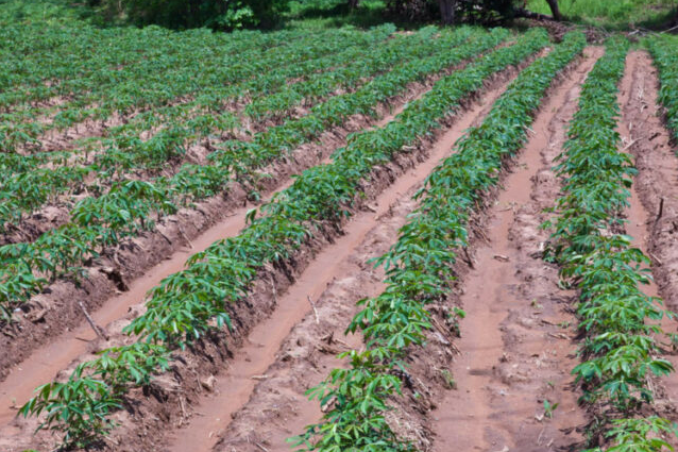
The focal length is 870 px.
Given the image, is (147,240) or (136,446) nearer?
(136,446)

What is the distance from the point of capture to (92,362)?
563 centimetres

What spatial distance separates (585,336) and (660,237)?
2960 mm

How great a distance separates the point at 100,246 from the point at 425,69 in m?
12.2

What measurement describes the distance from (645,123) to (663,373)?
34.5 ft

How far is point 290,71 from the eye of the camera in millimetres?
19108

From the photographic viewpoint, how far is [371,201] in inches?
432

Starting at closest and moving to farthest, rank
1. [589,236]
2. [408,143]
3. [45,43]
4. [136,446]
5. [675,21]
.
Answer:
[136,446], [589,236], [408,143], [45,43], [675,21]

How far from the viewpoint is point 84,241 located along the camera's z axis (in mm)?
7845

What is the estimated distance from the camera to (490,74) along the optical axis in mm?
20024

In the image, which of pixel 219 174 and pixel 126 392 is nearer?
pixel 126 392

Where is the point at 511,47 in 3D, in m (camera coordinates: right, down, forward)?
(4.83, -5.00, 24.39)

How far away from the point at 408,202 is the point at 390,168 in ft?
4.95

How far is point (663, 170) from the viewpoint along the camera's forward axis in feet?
41.1

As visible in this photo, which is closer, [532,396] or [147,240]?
[532,396]

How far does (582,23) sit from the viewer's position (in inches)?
1419

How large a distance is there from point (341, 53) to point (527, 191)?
12.3 m

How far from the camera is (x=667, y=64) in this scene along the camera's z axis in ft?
69.4

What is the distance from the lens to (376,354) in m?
5.81

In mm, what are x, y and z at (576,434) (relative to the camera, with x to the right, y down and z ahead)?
(1549, 1358, 5754)

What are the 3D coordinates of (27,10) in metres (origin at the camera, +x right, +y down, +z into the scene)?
(-13.52, -9.35, 37.27)

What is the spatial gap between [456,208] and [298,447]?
3985mm

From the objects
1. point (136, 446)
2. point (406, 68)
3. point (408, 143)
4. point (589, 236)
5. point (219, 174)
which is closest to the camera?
point (136, 446)
